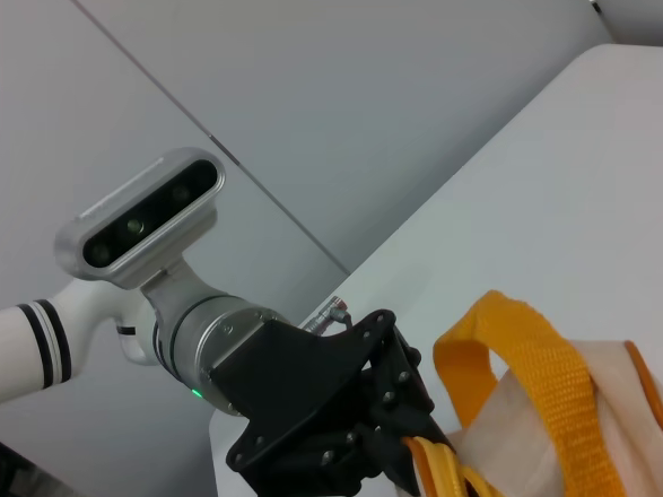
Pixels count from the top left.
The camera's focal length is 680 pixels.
(1) What is the distance between the spot at pixel (470, 175) and the spot at pixel (547, 16), measured point to point? In cm, please.
Solution: ~21.3 centimeters
(2) Depth of the spot at pixel (303, 174) from the viewer? In cm, please.
Solution: ~80.1 centimeters
(3) Which one is more distant from the lens: the spot at pixel (547, 16) or the spot at pixel (183, 295)?
Solution: the spot at pixel (547, 16)
